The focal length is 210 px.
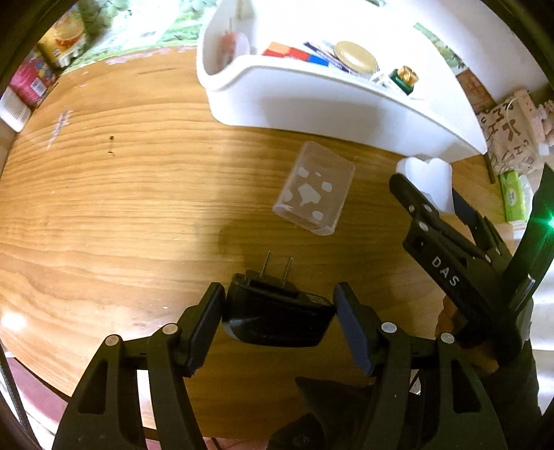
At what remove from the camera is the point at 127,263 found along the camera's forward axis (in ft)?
0.461

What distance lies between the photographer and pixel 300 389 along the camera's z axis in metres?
0.157

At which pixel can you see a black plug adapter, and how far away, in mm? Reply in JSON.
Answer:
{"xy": [277, 318], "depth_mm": 102}

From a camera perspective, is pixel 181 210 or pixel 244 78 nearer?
pixel 244 78

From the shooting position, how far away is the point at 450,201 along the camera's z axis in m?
0.163

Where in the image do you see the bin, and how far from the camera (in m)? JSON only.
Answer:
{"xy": [312, 100], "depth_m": 0.131}

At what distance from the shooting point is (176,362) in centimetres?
5.9

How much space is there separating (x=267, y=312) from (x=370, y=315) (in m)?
0.050

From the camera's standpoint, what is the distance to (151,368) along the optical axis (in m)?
0.050

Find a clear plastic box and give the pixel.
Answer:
(313,194)

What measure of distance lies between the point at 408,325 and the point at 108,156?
35.9 centimetres

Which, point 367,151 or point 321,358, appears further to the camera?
point 367,151

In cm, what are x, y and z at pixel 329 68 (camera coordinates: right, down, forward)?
(3.1, -9.8, 9.7)

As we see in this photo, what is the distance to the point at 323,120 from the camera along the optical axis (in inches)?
6.25

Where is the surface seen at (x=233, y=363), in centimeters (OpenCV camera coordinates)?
(-3.6, 11.0, 15.0)

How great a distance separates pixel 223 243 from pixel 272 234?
0.039 meters

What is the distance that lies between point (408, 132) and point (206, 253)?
207mm

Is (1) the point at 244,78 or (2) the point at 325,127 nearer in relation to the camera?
(1) the point at 244,78

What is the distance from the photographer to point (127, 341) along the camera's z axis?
0.065 metres

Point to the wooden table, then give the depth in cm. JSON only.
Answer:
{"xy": [104, 208], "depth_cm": 13.9}

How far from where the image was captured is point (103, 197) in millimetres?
140
